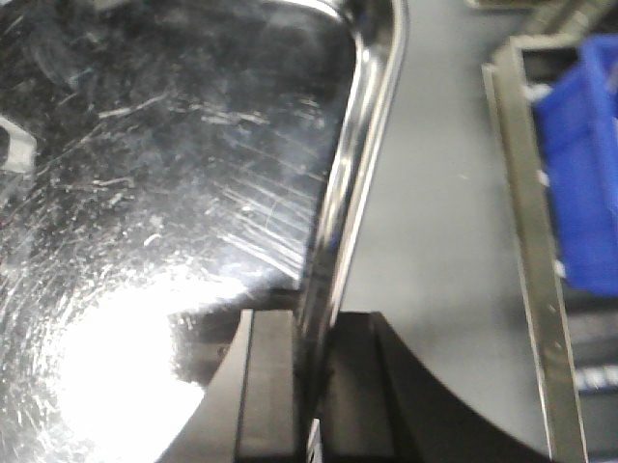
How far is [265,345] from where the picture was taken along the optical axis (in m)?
0.098

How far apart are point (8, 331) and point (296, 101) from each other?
4.95 inches

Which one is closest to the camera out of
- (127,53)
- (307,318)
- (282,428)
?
(282,428)

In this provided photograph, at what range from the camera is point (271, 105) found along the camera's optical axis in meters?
0.176

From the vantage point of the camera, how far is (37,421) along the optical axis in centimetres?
15.5

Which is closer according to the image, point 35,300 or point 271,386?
point 271,386

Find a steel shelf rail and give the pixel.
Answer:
(526, 222)

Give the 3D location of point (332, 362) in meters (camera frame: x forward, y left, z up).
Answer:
(0.096, -0.005, -0.030)

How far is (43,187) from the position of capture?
0.171 meters

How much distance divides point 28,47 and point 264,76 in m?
0.088

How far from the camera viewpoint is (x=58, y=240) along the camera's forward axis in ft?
0.551

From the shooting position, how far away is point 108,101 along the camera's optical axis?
174mm

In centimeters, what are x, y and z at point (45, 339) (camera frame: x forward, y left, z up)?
(16.0, 8.7, -4.1)

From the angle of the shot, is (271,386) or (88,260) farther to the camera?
(88,260)

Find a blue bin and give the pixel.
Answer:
(579,164)

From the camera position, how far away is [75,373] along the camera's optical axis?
0.519ft

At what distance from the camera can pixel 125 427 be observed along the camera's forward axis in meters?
0.157

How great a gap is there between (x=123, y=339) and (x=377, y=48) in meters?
0.133

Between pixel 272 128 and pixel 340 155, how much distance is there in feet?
0.088
